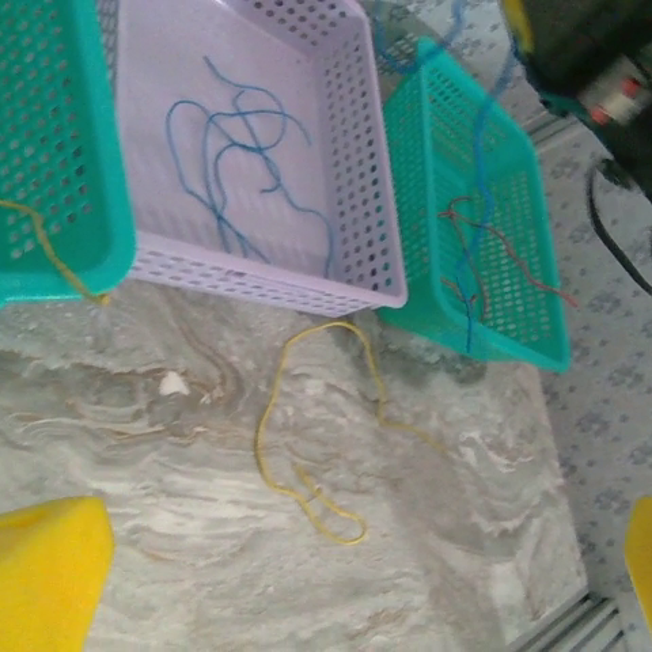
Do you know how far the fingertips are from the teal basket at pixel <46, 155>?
11.8 in
